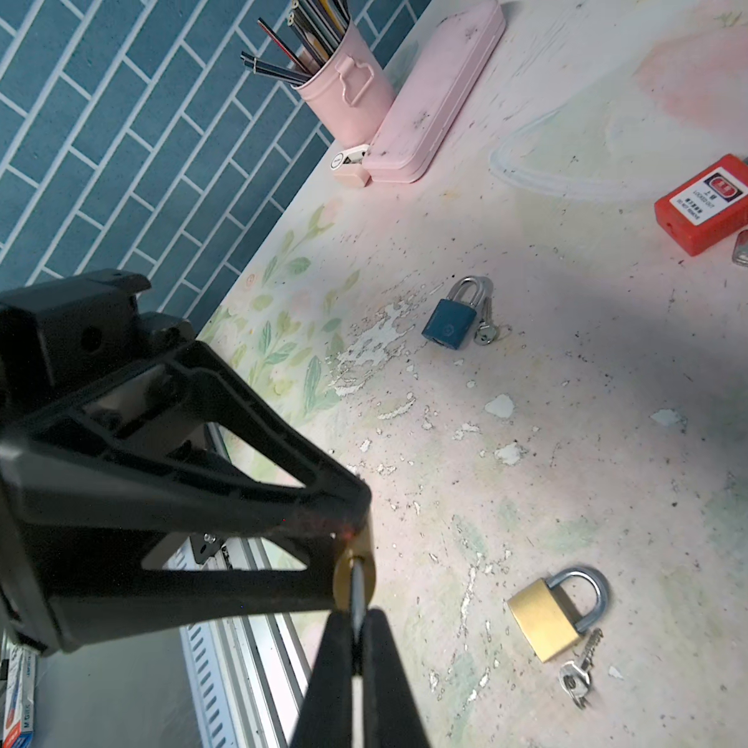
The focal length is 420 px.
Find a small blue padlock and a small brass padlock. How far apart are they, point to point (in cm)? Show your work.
Small blue padlock: at (455, 315), depth: about 35.9 cm
Small brass padlock: at (543, 621), depth: about 24.7 cm
Offset in the image plane: about 18.7 cm
Depth offset = 35.9 - 24.7 = 11.2 cm
Distance = sqrt(offset in the image plane^2 + depth offset^2) = sqrt(18.7^2 + 11.2^2) = 21.8 cm
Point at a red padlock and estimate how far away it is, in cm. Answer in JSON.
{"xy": [730, 196], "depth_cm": 25.4}
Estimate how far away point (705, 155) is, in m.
0.291
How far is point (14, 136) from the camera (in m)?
0.515
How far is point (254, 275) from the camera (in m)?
0.642
